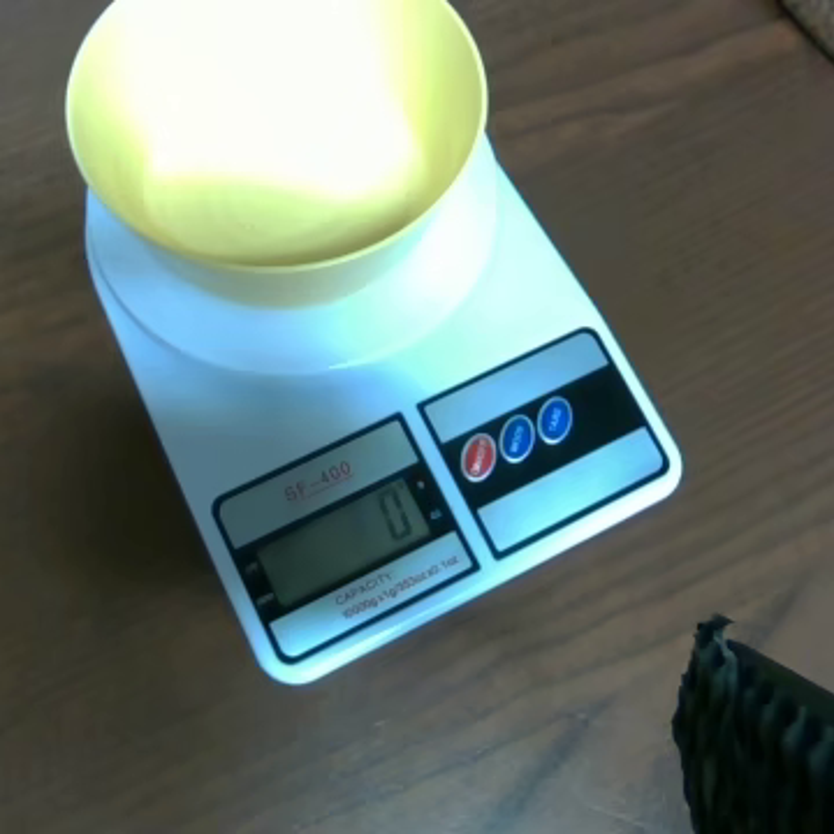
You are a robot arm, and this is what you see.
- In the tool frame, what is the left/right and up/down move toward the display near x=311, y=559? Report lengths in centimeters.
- 0.6 cm to the left / 6.9 cm down
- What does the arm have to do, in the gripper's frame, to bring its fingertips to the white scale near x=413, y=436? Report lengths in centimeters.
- 2.6 cm to the right / 4.0 cm down / 14.5 cm forward
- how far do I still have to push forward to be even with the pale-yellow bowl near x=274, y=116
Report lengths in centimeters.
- about 20.4 cm
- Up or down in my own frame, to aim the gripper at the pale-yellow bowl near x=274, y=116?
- up
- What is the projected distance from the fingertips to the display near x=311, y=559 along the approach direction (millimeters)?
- about 119 mm
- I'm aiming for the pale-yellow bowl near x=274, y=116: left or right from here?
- left
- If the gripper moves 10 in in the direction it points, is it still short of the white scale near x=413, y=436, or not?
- nope
